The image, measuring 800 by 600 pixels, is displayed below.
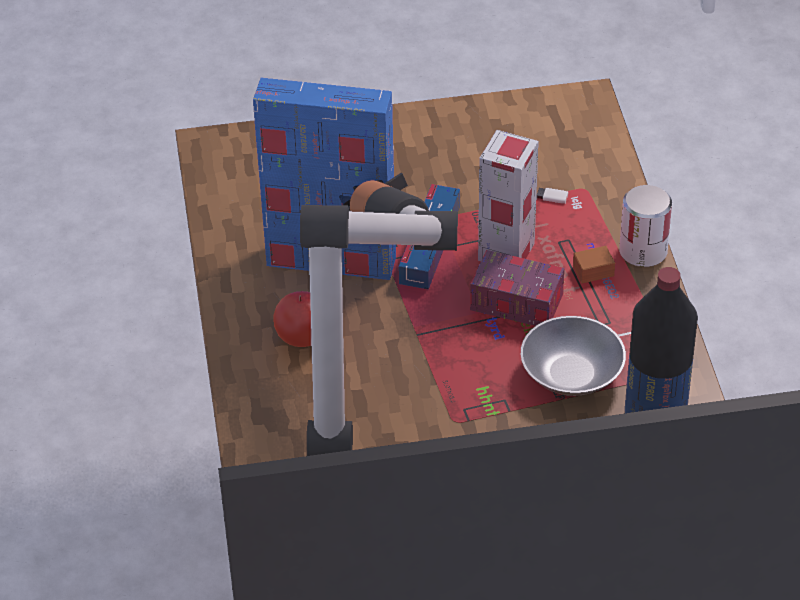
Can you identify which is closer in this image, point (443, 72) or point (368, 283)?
point (368, 283)

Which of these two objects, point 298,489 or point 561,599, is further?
point 561,599

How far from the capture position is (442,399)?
3.188 m

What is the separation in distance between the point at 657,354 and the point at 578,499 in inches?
13.64

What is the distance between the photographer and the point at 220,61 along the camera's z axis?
4912mm

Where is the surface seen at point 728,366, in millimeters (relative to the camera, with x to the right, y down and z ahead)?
(633, 128, 4239)

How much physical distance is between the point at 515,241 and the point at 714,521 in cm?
69.8

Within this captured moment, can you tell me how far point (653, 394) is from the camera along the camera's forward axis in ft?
9.926

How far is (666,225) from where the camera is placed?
3.320 metres

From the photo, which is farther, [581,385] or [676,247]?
[676,247]

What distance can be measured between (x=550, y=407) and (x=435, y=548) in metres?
0.510

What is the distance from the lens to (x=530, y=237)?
3.375 meters

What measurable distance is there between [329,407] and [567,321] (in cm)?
51.0

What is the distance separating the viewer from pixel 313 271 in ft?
9.127

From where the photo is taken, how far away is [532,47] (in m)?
4.929

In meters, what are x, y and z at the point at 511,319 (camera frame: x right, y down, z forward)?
(0.167, 0.029, 3.294)

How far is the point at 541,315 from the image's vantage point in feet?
10.714
